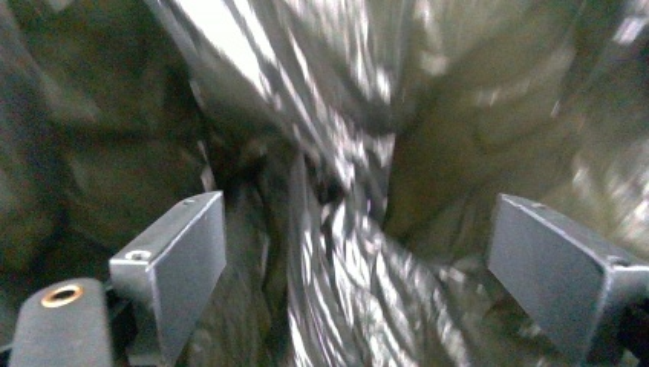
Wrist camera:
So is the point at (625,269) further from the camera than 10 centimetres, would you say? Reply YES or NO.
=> NO
